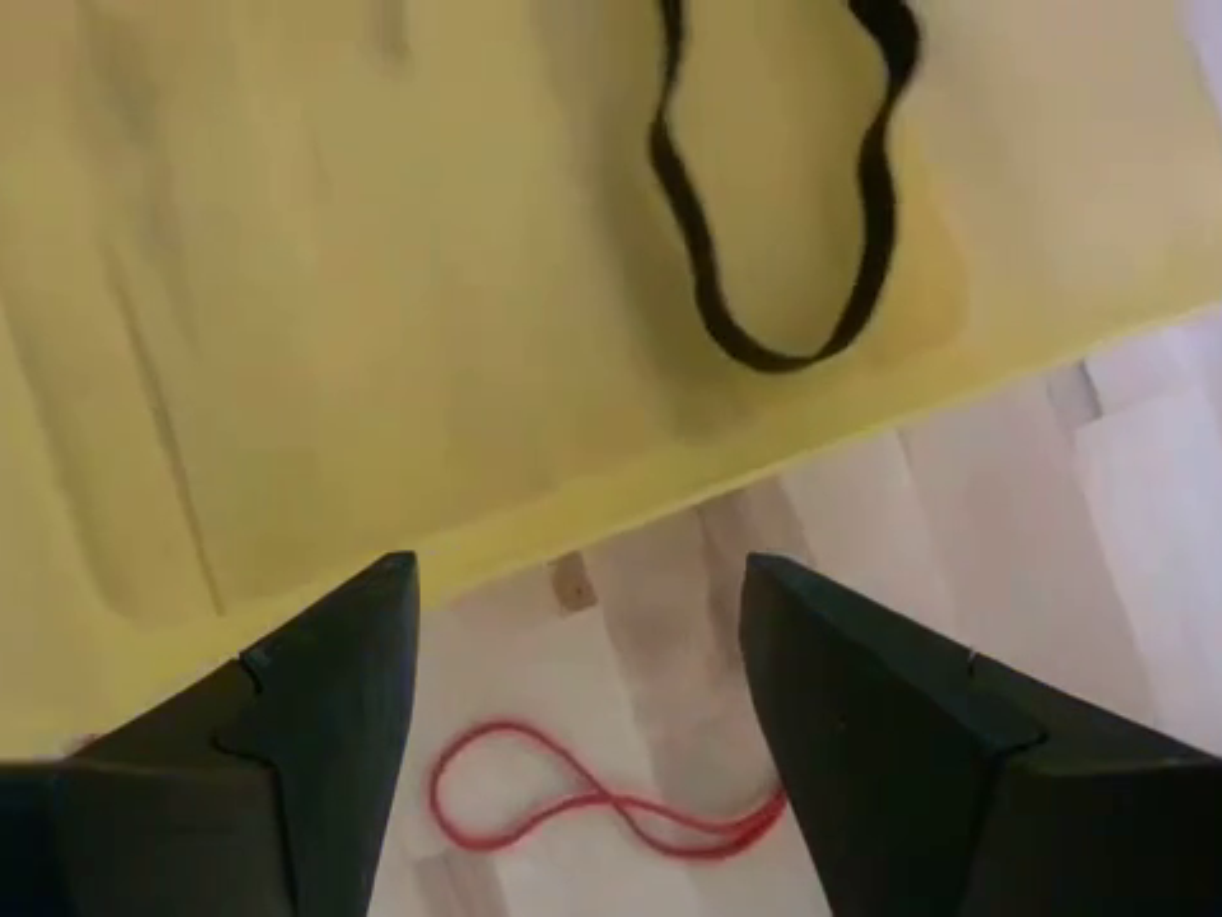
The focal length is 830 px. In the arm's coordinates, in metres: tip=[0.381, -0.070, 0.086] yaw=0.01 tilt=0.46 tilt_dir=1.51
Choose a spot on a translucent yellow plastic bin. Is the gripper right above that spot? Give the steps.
Translucent yellow plastic bin: pixel (212, 266)
Going straight down, the gripper lands at: (549, 571)
Error right in the image ≈ -0.083 m
Error up in the image ≈ 0.074 m
Image right, in the arm's axes = (cos(yaw), sin(yaw)) = (cos(0.01), sin(0.01)) = (1.000, 0.010)
Image up, in the arm's axes = (-sin(yaw), cos(yaw)) = (-0.010, 1.000)
Move = error right × image right + error up × image up = -0.083 × (1.000, 0.010) + 0.074 × (-0.010, 1.000) = (-0.084, 0.073) m
Goal = tip + move = (0.381, -0.070) + (-0.084, 0.073) = (0.297, 0.003) m
Length of the move = √((-0.084)² + 0.073²) = 0.111 m
Lined up (within 0.02 m)? 0.111 ≥ 0.02, so no
